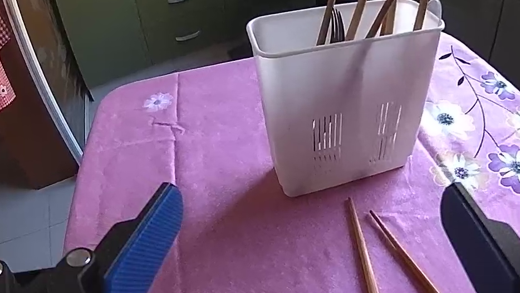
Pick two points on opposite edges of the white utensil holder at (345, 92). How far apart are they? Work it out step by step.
True span: about 13.8 cm
Opposite edges: (261, 109), (432, 76)
Apparent span = sqrt((432 - 261)^2 + (109 - 76)^2) = 174 px
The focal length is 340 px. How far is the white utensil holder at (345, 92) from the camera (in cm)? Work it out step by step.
Depth = focal length * true span / apparent span = 340 * 13.8 / 174 = 27.0 cm
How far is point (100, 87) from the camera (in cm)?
163.8
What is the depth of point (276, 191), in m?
0.320
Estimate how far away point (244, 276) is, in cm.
24.8
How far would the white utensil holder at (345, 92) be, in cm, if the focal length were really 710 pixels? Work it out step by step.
Depth = focal length * true span / apparent span = 710 * 13.8 / 174 = 56.3 cm
